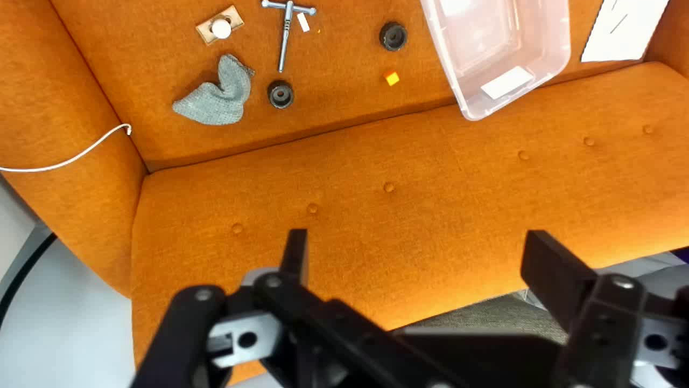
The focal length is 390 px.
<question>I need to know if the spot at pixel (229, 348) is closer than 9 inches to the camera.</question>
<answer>Yes</answer>
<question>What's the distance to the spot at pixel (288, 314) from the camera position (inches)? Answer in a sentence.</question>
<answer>The spot at pixel (288, 314) is at a depth of 3.9 inches.</answer>
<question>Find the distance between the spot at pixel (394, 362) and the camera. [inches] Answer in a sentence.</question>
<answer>In camera coordinates, the spot at pixel (394, 362) has a depth of 3.0 inches.</answer>
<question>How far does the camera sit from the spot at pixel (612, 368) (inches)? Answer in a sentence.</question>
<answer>The spot at pixel (612, 368) has a depth from the camera of 2.9 inches.</answer>
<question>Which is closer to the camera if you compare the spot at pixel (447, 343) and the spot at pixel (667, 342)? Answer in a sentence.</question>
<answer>Measured from the camera, the closer of the spot at pixel (447, 343) and the spot at pixel (667, 342) is the spot at pixel (447, 343).</answer>
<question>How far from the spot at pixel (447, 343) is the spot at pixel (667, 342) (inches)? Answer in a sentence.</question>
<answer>Measured point to point, the spot at pixel (667, 342) and the spot at pixel (447, 343) are 2.8 inches apart.</answer>
